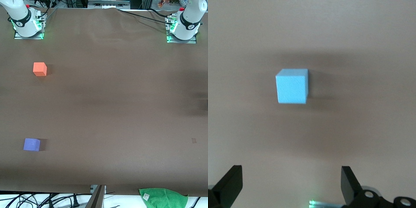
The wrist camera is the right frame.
the block @ (291, 86) offset above or below gripper aim (wrist camera) (cm): 8.6 up
the block @ (291, 86) left-right offset from the jaws (cm): 1.3 left
the block @ (291, 86) offset from the fingertips along pointing direction (cm): 18.5
